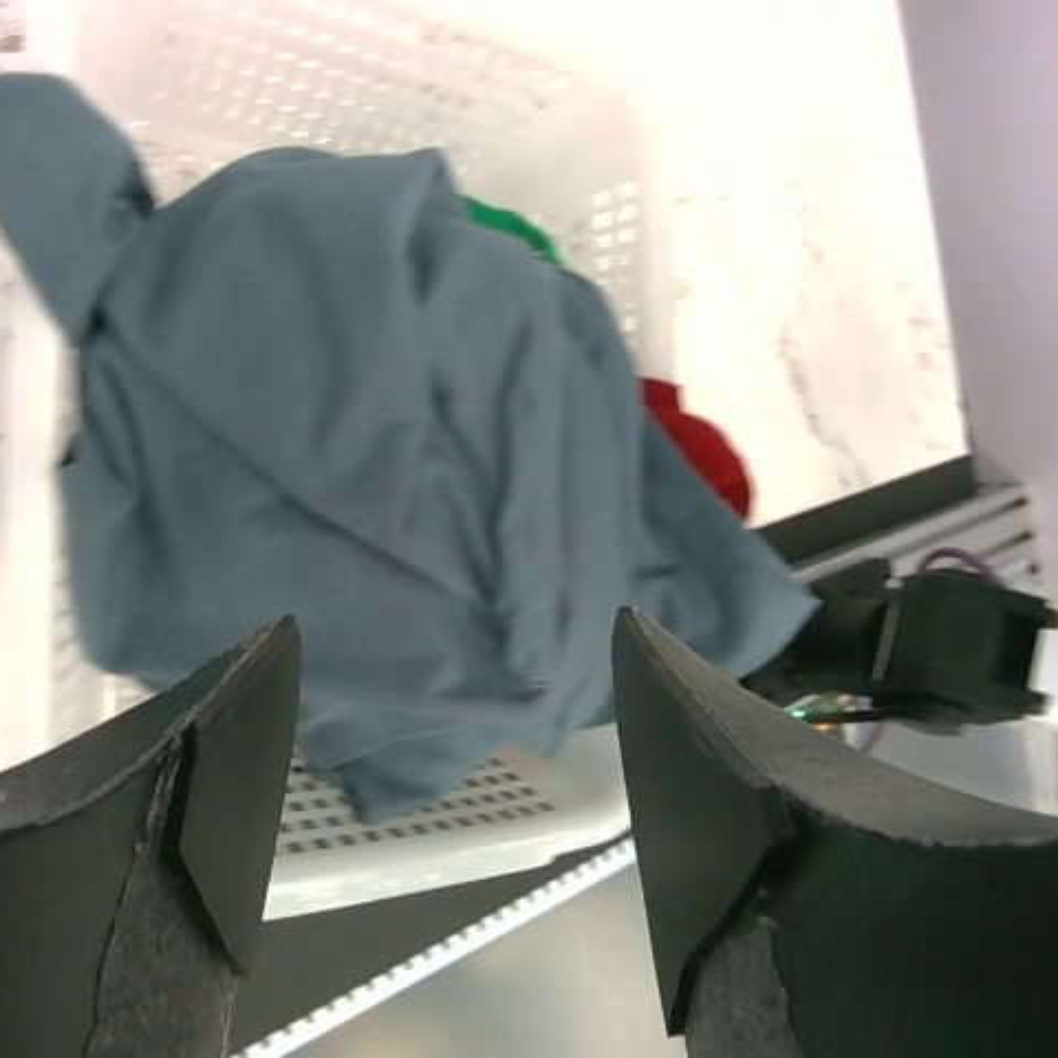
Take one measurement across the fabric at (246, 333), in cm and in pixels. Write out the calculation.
Physical size: about 27.7 cm
Endpoints: (79, 93), (537, 752)
Size in pixels = sqrt((537 - 79)^2 + (752 - 93)^2) = 803 px
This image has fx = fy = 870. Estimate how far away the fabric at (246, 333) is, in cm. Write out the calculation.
Depth = focal length * physical size / size in pixels = 870 * 27.7 / 803 = 30.0 cm
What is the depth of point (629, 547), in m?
0.344
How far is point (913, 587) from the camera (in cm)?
48.3
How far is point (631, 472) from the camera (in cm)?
34.1
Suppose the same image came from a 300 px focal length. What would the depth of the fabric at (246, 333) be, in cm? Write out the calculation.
Depth = focal length * physical size / size in pixels = 300 * 27.7 / 803 = 10.3 cm
